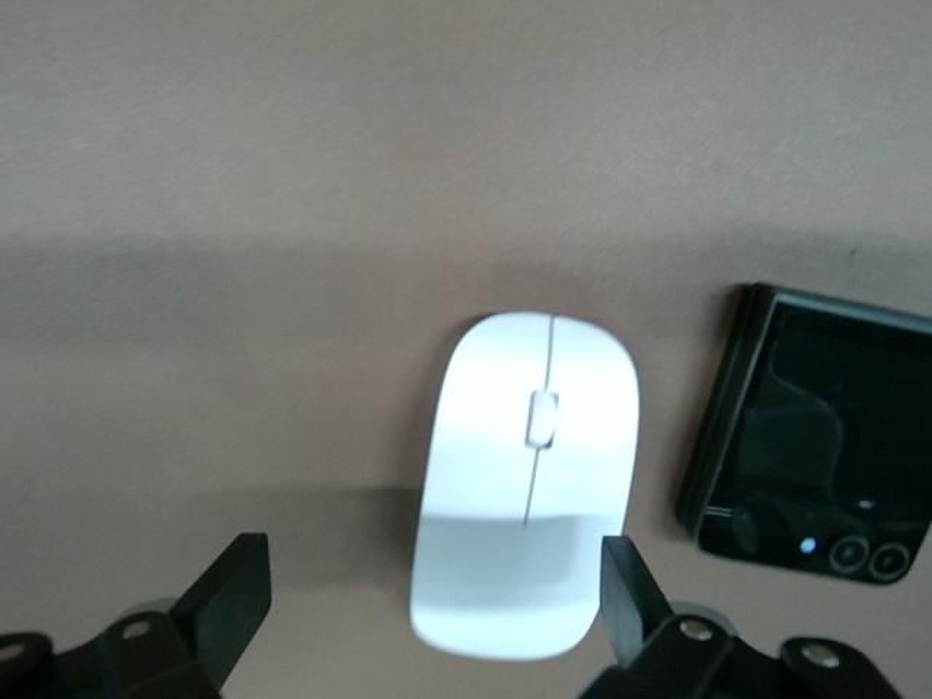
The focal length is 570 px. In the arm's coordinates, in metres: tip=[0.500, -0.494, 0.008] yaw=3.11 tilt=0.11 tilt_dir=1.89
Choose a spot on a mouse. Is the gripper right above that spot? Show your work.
Mouse: pixel (529, 481)
Where the gripper would land: (435, 569)
Error right in the picture ≈ 0.027 m
Error up in the picture ≈ 0.030 m
Picture right, in the arm's axes = (cos(yaw), sin(yaw)) = (cos(3.11), sin(3.11)) = (-1.000, 0.032)
Picture up, in the arm's axes = (-sin(yaw), cos(yaw)) = (-0.032, -1.000)
Move = error right × picture right + error up × picture up = 0.027 × (-1.000, 0.032) + 0.030 × (-0.032, -1.000) = (-0.028, -0.029) m
New position = tip + move = (0.500, -0.494) + (-0.028, -0.029) = (0.472, -0.523) m
Length of the move = √((-0.028)² + (-0.029)²) = 0.040 m
Lined up (within 0.02 m)? 0.040 ≥ 0.02, so no
